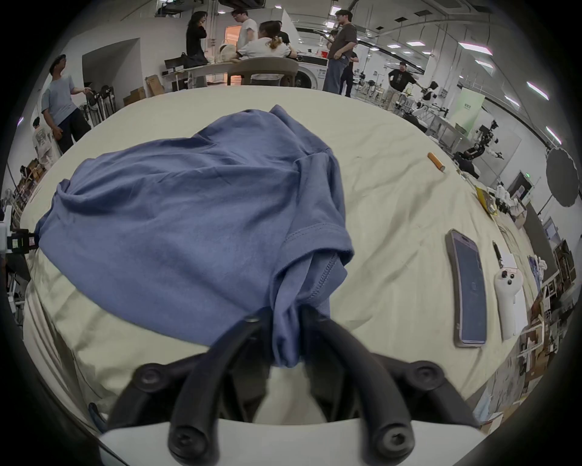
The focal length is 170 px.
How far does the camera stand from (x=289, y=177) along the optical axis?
9.73 inches

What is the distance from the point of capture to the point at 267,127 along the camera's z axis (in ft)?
1.095

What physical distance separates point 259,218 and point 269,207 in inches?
0.85

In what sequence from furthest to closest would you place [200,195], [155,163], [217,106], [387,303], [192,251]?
[217,106], [155,163], [200,195], [192,251], [387,303]

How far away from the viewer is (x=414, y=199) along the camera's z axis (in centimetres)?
21.7

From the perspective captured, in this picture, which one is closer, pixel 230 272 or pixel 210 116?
pixel 230 272

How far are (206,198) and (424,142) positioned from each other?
77.1 centimetres

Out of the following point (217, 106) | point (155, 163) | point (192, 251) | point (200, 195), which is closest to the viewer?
point (192, 251)

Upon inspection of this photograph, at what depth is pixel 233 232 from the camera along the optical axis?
0.205 meters

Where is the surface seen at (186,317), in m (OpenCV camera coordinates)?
(-0.113, 0.090, 0.149)

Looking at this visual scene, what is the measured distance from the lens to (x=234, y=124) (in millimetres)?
332

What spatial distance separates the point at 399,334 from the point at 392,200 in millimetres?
169

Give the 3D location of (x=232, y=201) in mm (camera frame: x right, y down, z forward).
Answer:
(-80, -44, 227)

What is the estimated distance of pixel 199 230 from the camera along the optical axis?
199 millimetres

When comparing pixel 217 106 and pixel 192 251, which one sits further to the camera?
pixel 217 106

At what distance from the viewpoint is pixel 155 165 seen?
0.828 feet

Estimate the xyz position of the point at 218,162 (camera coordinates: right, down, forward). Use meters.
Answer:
(-0.126, -0.124, 0.266)

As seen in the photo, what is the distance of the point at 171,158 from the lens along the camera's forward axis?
0.272 m

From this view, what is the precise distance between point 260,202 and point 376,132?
1.284 feet

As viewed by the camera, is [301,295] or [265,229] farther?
[265,229]

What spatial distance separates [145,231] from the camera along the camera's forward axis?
0.181 meters

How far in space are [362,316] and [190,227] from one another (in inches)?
8.49
